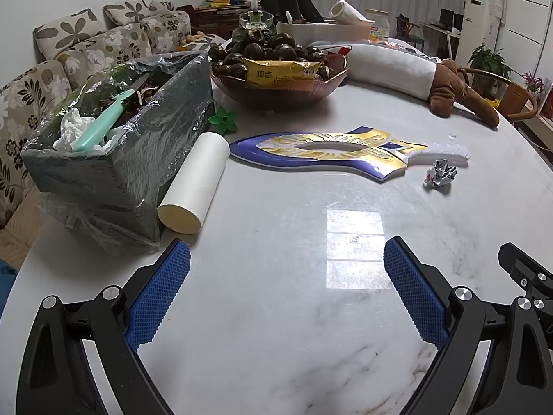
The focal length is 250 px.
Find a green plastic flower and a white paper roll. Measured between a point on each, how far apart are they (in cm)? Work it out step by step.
Green plastic flower: at (222, 119), depth ~ 31.5 cm
White paper roll: at (194, 182), depth ~ 20.1 cm
Offset across the image ~ 7.7 cm
Depth offset = 31.5 - 20.1 = 11.4 cm
Total distance = sqrt(offset across the image**2 + depth offset**2) = sqrt(7.7**2 + 11.4**2) = 13.8 cm
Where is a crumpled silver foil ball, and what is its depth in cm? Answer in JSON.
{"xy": [440, 173], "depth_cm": 24.9}
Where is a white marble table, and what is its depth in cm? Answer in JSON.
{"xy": [286, 317], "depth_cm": 15.2}
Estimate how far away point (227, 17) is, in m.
2.579
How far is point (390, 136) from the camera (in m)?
0.303
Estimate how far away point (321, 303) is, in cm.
16.0
